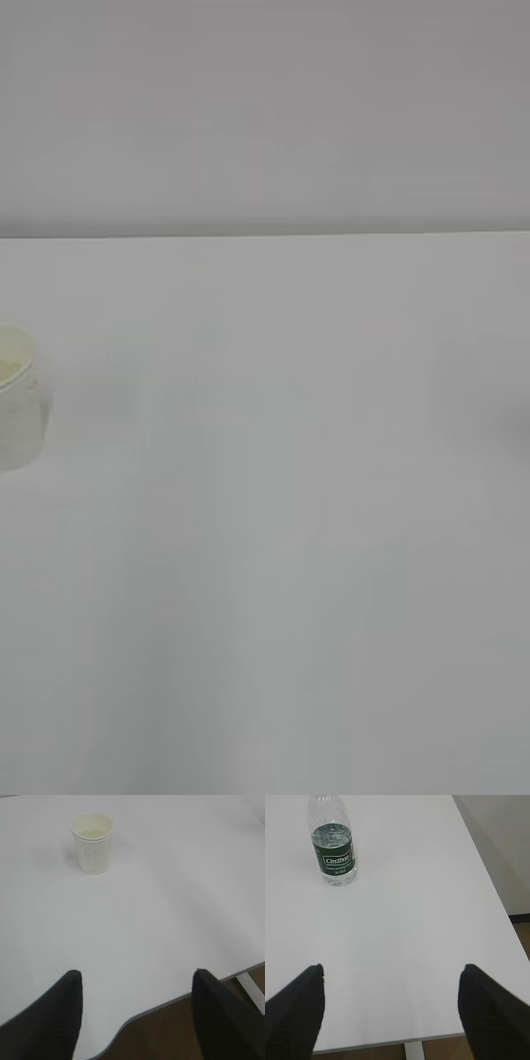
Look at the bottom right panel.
I'd like to know how much farther the spot at pixel (414, 888) is than the bottle seen at (331, 841) from where the camera is. Answer in cm. Answer in JSON. -> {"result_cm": 7.0}
Which is the more faraway one, the spot at pixel (361, 877) or the spot at pixel (440, 1024)? Answer in JSON. -> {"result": "spot at pixel (361, 877)"}
Roughly how far is the bottle seen at (331, 841) from the spot at pixel (292, 1048) in the actual scene? Answer in cm. Answer in JSON. -> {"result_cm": 32.5}
If I'm looking through this camera, how far away is the spot at pixel (379, 1018)? Answer in cm. Answer in JSON. -> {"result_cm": 31.7}
Under 6 cm from the camera, the spot at pixel (292, 1048)? Answer in JSON. -> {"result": false}
Need depth of the spot at pixel (356, 1013) from the camera. Answer in cm. Answer in JSON. -> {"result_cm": 32.0}
